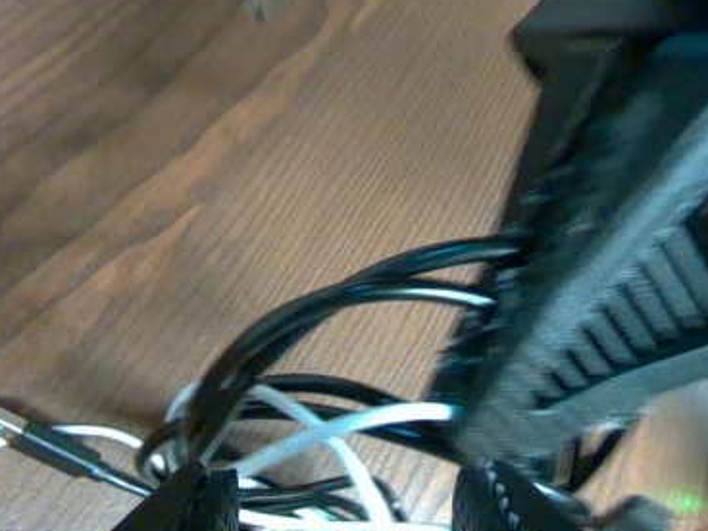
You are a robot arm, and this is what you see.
1. How far is it from the spot at (10, 520) over to the spot at (314, 120), in cm? A rough figure will do.
21
2. How far from the spot at (285, 106) is the spot at (75, 133), in cm? A rough figure will do.
10
3. I'd like the distance from the camera to the spot at (10, 520). [cm] A rough figure will do.
21
4. how far between the spot at (39, 199) and the spot at (389, 45)
[cm] A rough figure will do.
21
